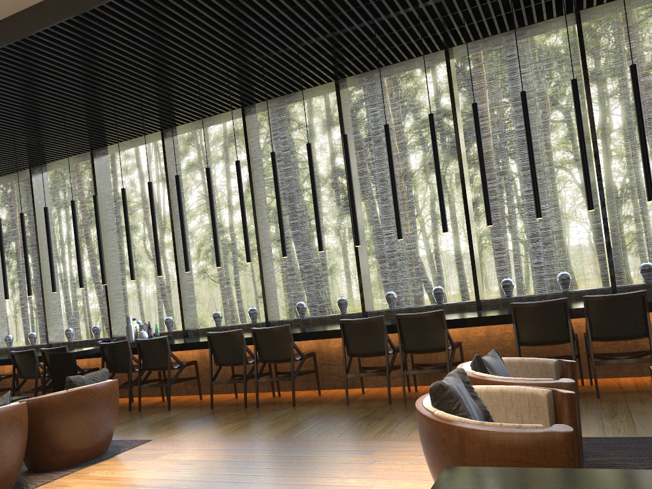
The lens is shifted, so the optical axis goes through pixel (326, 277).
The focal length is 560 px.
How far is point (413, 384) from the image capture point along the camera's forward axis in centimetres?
603

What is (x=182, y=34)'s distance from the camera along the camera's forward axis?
5962mm

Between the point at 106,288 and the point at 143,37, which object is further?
the point at 106,288

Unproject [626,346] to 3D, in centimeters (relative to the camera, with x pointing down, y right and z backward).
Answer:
(63, 277, -519)

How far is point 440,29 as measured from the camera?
6559mm

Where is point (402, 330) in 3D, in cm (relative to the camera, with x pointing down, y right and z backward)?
(50, 72, -529)

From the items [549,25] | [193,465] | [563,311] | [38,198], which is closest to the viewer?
[193,465]

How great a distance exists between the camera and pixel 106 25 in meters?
5.53

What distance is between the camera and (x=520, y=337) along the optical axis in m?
4.88

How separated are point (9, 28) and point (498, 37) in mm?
5376

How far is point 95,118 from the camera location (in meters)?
8.03

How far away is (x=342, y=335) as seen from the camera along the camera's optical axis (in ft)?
18.1

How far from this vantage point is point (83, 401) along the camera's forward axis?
4.25 meters

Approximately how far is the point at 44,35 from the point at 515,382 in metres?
5.54

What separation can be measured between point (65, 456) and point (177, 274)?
475cm

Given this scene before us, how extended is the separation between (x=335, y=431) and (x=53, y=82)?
5304 mm

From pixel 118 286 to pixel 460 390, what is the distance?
8405 mm

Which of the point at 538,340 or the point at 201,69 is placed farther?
the point at 201,69

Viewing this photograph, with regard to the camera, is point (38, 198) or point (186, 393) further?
point (38, 198)

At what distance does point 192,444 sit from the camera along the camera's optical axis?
15.1 ft

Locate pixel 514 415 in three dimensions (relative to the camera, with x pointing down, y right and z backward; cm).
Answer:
(61, 83, -250)

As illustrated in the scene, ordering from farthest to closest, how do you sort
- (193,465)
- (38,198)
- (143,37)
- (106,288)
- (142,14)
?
(38,198) > (106,288) > (143,37) > (142,14) > (193,465)

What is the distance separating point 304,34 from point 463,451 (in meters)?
5.89
